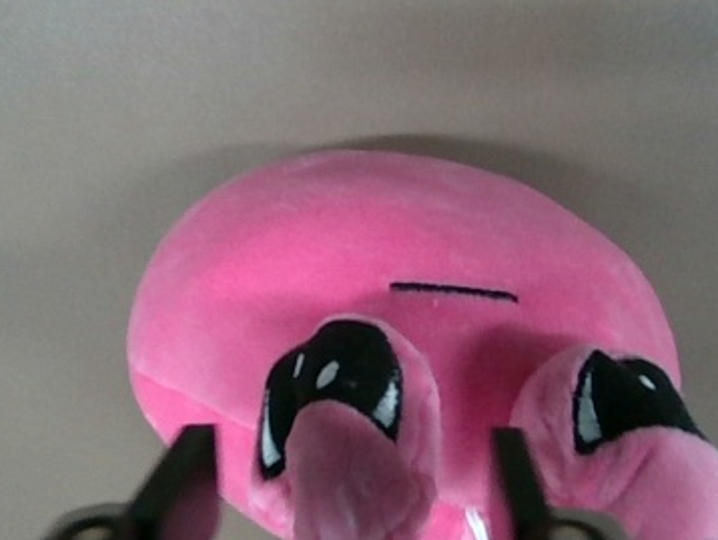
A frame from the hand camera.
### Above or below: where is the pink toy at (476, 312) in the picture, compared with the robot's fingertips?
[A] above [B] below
[A]

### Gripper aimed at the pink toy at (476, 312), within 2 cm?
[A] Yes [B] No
[B]

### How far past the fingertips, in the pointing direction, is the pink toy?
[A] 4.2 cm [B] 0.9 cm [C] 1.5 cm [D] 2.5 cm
[A]

